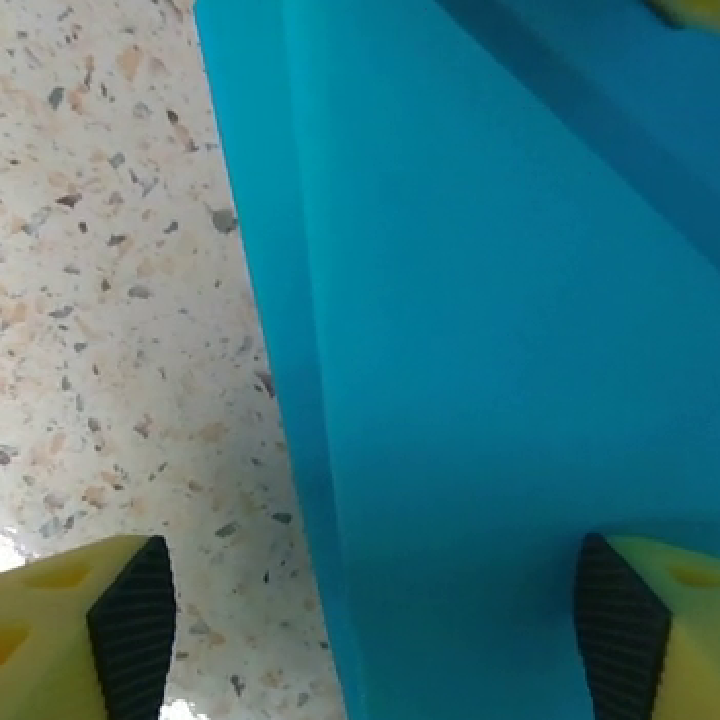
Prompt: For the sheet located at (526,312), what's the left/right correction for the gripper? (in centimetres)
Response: 1.9 cm to the right

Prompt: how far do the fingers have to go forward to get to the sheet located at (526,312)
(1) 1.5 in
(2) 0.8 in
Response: 2

